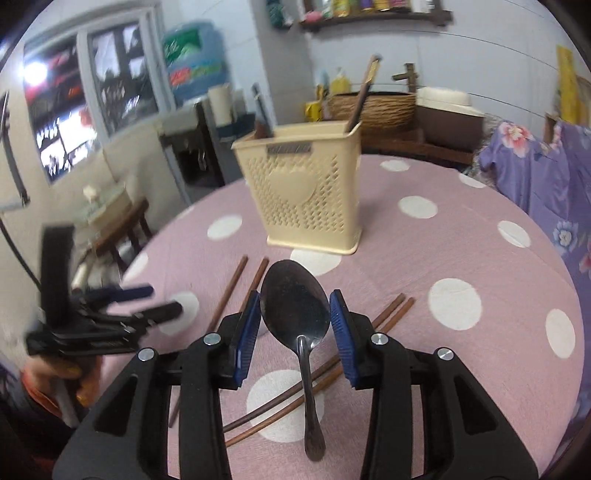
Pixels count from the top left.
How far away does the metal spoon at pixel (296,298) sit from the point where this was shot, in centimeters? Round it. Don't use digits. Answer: Twelve centimetres
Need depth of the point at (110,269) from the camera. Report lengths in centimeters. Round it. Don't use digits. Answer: Fifty-four centimetres
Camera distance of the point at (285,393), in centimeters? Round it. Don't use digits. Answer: Sixteen centimetres
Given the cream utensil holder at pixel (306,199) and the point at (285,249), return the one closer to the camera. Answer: The cream utensil holder at pixel (306,199)
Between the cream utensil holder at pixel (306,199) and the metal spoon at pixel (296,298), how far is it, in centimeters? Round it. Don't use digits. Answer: Sixteen centimetres
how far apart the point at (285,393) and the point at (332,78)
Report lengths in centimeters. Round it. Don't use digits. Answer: One hundred twenty-nine centimetres
